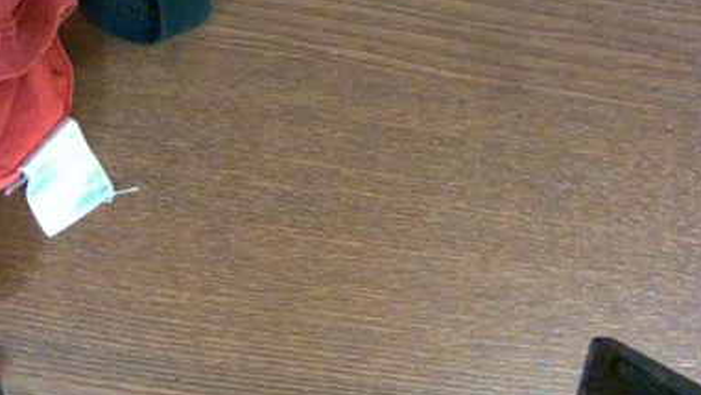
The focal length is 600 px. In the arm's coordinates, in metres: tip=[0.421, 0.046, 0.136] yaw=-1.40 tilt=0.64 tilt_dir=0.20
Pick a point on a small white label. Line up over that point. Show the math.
Small white label: pixel (69, 187)
Going straight down, the gripper lands at: (298, 314)
Error right in the picture: about -0.093 m
Error up in the picture: about 0.050 m
Picture right, in the arm's axes = (cos(yaw), sin(yaw)) = (cos(-1.40), sin(-1.40)) = (0.170, -0.985)
Picture up, in the arm's axes = (-sin(yaw), cos(yaw)) = (0.985, 0.170)
Move = error right * picture right + error up * picture up = -0.093 * (0.170, -0.985) + 0.050 * (0.985, 0.170) = (0.033, 0.100) m
Target = tip + move = (0.421, 0.046) + (0.033, 0.100) = (0.454, 0.146) m
Distance to move = sqrt(0.033^2 + 0.100^2) = 0.105 m
Lined up already (within 0.02 m)? 0.105 >= 0.02, so no
